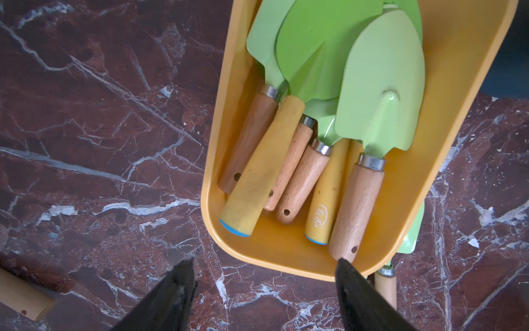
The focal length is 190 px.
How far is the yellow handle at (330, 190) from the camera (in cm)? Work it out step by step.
True size ≈ 2.2 cm
Edges: (315, 187), (339, 193)
Apparent size = sqrt((339 - 315)^2 + (193 - 187)^2) = 25 px
Depth = focal length * true size / apparent size = 190 * 2.2 / 25 = 16.7 cm
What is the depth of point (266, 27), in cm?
13.8
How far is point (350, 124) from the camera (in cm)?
14.2
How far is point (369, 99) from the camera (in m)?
0.139
